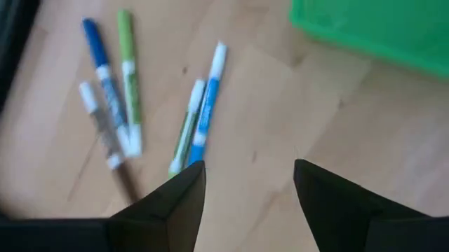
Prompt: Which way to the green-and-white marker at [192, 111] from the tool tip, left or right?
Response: I'm going with left.

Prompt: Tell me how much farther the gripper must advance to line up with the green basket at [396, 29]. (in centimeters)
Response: 8.4 centimeters or so.

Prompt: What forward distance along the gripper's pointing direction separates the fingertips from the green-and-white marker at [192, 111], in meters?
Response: 0.094 meters more.

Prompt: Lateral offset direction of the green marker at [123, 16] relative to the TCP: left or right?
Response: left

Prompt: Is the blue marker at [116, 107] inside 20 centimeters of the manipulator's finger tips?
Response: yes

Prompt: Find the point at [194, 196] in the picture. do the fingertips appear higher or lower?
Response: The fingertips are higher in the picture.

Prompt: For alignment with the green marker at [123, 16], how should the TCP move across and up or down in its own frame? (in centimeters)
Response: Move the gripper 10.1 centimeters left and 8.0 centimeters up.

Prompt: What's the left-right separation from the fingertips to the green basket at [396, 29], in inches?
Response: Just about 4.5 inches right.

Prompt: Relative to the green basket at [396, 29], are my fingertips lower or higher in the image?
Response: In the image, the fingertips appear lower than the green basket at [396, 29].

